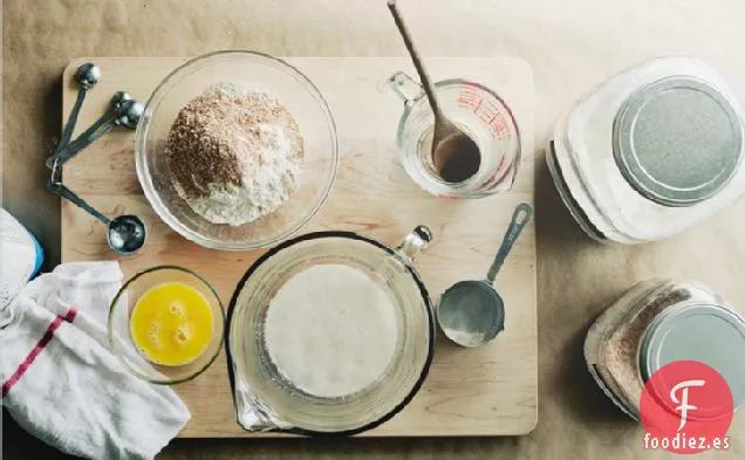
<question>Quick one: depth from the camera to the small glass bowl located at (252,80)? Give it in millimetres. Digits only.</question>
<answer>1152</answer>
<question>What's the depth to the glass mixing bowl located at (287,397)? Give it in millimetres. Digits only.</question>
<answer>1073</answer>
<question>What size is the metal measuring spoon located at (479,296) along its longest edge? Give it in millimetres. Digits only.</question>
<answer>149</answer>
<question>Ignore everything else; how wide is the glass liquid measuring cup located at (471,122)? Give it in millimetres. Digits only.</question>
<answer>112</answer>
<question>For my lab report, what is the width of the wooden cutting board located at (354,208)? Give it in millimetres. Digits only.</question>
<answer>388</answer>
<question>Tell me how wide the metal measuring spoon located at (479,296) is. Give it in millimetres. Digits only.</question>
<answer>53</answer>
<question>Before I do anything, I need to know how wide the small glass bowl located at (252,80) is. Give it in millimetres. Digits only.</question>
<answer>188</answer>
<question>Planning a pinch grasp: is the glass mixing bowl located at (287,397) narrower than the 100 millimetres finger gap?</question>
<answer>No.</answer>
